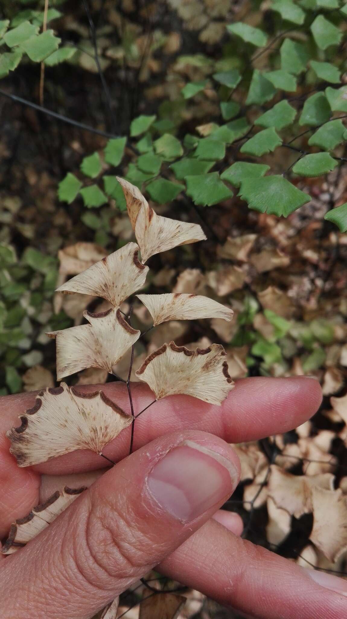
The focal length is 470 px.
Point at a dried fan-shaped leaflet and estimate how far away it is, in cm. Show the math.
Pixel: (66, 424)
Opposite edges: (10, 441), (122, 409)
Span in the image = sqrt((122 - 10)^2 + (441 - 409)^2) = 116 px
Actual span ≈ 2.2 cm
Depth = focal length * actual span / span in the image = 470 * 2.2 / 116 = 8.9 cm
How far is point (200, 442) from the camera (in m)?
0.092
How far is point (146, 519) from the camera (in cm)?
8.9
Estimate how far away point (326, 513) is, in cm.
11.8
